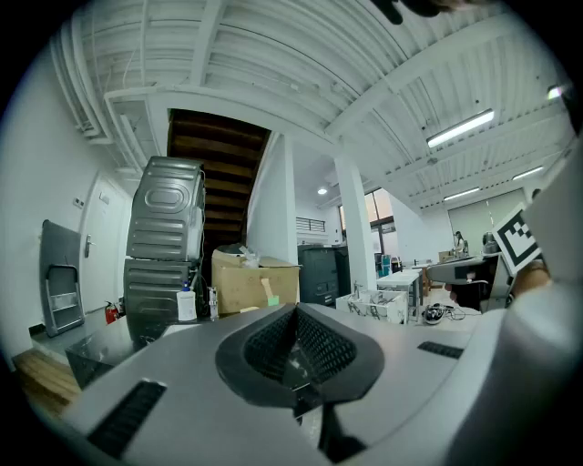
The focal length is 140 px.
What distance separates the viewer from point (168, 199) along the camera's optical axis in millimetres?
810

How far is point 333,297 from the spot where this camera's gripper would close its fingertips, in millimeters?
1604

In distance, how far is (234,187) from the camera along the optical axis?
1.982 m

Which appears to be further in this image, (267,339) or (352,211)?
(352,211)

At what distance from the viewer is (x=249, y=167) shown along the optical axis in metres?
1.927

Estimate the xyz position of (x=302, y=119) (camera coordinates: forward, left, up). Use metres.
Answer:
(1.441, -0.108, 1.447)

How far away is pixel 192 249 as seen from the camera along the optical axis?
90.4 centimetres

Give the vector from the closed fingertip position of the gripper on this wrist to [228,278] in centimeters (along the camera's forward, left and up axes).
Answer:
(61.7, 38.6, -20.2)

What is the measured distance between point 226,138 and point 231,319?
2078mm

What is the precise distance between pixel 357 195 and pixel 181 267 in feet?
6.339

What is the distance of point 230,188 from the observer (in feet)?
6.370

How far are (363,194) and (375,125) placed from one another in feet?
3.613

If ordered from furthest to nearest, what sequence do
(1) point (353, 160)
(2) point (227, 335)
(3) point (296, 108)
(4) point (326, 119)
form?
(1) point (353, 160) > (4) point (326, 119) > (3) point (296, 108) > (2) point (227, 335)

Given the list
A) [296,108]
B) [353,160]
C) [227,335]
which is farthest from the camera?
[353,160]

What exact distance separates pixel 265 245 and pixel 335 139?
69.83 inches

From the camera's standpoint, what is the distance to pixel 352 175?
5.539 feet

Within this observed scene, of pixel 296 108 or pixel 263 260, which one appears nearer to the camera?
pixel 263 260

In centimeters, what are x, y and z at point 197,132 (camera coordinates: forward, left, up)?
(126.1, 119.5, 126.1)

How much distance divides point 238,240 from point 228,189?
1.091m

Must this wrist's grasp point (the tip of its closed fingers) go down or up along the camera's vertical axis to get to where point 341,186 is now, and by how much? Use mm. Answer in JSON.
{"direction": "up", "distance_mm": 735}

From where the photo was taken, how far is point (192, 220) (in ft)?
3.161

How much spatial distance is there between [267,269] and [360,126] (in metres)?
2.259

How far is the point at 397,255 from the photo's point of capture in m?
5.364

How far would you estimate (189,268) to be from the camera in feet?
2.793

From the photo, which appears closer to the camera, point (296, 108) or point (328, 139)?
point (296, 108)

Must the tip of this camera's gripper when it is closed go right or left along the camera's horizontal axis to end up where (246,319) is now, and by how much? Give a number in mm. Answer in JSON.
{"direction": "left", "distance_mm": 40}

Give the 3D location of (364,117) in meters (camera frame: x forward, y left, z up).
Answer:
(1.438, -0.969, 1.608)
